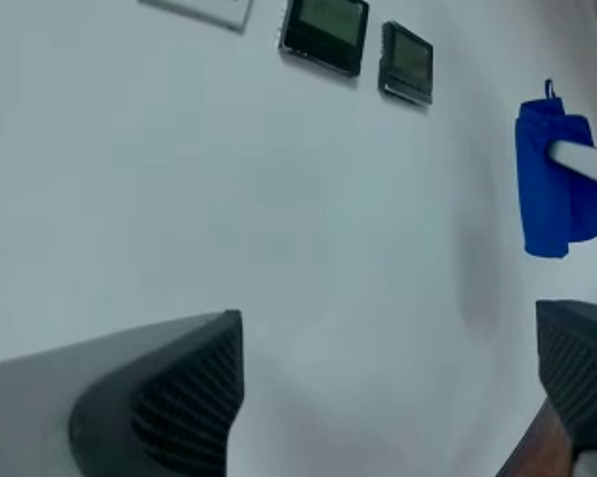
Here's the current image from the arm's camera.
### how far is pixel (x=210, y=107) from the cloth seen at (x=544, y=186) in real life
31.2 centimetres or so.

### Say which is nearer to the lens: pixel (x=487, y=395) or the cloth seen at (x=544, y=186).
The closer one is the cloth seen at (x=544, y=186).

### Find the depth of pixel (x=130, y=62).
Its depth is about 17.6 centimetres.

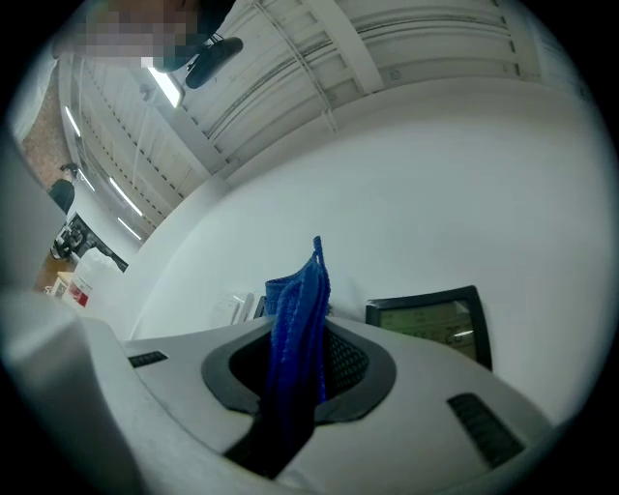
### how far is pixel (x=233, y=169) from pixel (x=203, y=155) in real life
38.1 centimetres or so.

### Say which is nearer to the lens: pixel (x=285, y=148) or pixel (x=203, y=155).
The closer one is pixel (x=285, y=148).

### Find the depth of pixel (x=212, y=170).
Its depth is about 133.1 centimetres.

